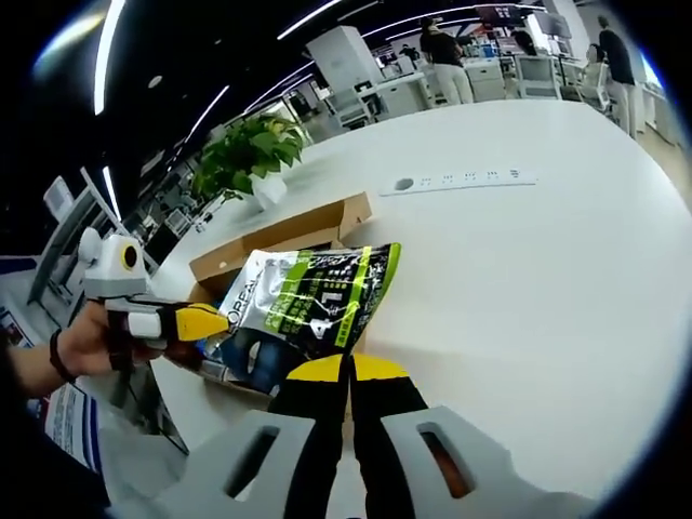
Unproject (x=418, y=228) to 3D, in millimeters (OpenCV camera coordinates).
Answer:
(104, -38, 315)

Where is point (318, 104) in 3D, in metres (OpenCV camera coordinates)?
(-0.737, -3.911, 4.942)

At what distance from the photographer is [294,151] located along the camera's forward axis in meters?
0.582

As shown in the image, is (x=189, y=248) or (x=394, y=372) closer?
(x=394, y=372)

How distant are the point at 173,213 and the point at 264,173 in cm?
552.3

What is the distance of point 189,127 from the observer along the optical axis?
4.314m

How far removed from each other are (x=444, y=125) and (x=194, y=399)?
0.884 m

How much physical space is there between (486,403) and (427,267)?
0.171 m

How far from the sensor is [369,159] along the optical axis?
58.3 cm

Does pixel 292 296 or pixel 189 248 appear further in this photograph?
pixel 189 248

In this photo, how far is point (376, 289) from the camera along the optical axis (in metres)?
0.136

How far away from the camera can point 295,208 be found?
0.578 m

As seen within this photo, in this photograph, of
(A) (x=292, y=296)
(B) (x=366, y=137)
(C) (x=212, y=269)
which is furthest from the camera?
(B) (x=366, y=137)

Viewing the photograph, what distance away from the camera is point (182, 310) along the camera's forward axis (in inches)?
5.94

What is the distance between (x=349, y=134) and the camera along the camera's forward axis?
0.895 metres

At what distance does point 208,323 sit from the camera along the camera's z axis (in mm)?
159

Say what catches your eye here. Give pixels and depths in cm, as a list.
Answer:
- large white table (519,281): 18.9 cm
- pouch (314,297): 15.5 cm
- box (292,222): 41.1 cm
- power strip (465,178): 34.2 cm
- potted plant (249,151): 53.9 cm

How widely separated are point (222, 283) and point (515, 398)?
40.8cm
